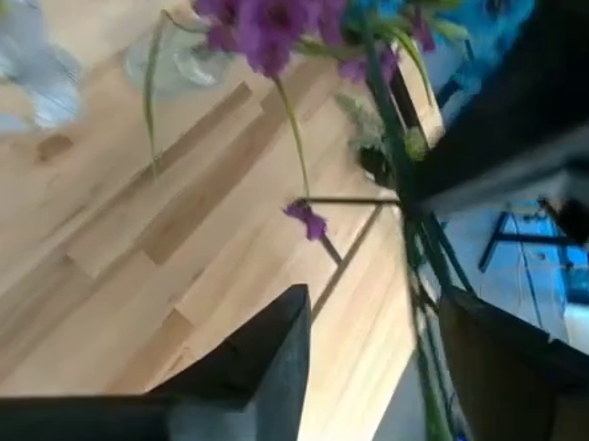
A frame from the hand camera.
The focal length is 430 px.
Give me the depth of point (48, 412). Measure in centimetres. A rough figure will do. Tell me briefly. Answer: The z-distance from the camera to point (48, 412) is 4 cm.
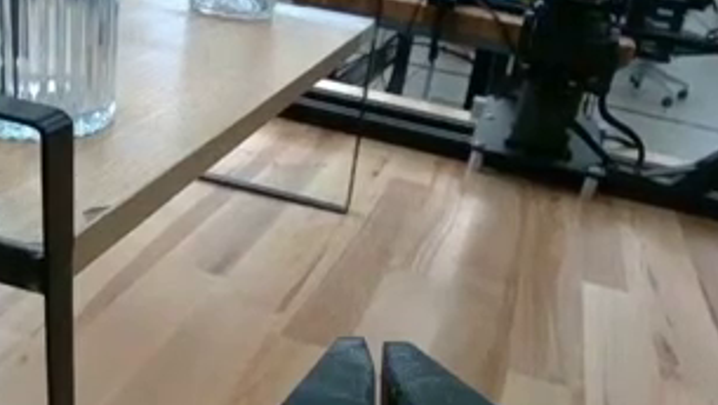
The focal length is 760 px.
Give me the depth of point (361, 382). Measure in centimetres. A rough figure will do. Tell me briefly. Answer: The z-distance from the camera to point (361, 382) is 9 cm.
